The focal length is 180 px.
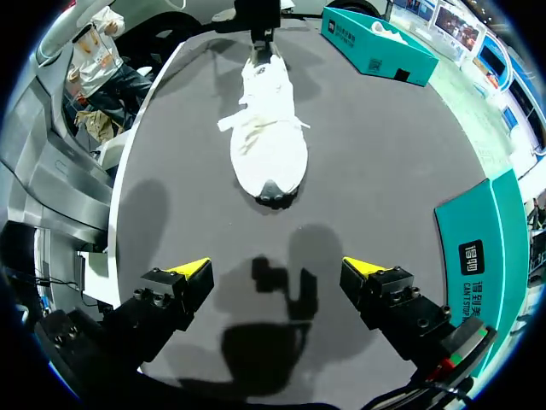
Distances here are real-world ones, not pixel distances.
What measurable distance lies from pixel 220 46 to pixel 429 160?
29.76 inches

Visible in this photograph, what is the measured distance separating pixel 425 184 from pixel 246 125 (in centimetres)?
33.3

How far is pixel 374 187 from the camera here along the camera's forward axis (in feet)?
0.861

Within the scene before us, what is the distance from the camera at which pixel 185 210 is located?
261 millimetres

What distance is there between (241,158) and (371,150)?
229 millimetres

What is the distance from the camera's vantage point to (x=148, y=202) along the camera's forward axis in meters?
0.269

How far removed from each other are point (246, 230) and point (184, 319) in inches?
7.28

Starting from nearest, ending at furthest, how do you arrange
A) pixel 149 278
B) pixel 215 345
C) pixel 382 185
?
pixel 149 278 < pixel 215 345 < pixel 382 185

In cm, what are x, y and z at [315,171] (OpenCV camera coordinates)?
(6.0, -3.9, 27.6)

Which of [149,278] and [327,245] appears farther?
[327,245]

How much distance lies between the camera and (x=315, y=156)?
285 millimetres

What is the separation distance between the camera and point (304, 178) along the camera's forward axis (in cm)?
27.2

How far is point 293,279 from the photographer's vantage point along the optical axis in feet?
0.725

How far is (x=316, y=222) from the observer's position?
24.8cm

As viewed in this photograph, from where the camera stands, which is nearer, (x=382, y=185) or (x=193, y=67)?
(x=382, y=185)

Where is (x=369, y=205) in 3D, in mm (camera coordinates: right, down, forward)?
(143, 14, 252)

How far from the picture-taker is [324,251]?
23.3cm

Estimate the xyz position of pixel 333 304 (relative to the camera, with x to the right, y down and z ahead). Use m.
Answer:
(0.078, 0.147, 0.205)

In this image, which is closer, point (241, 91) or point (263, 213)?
point (263, 213)

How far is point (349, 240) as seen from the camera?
0.774 feet

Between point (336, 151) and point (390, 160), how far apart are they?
0.353ft

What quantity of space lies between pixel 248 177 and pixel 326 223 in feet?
0.407

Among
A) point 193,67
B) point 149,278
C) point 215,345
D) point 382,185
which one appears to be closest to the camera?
point 149,278
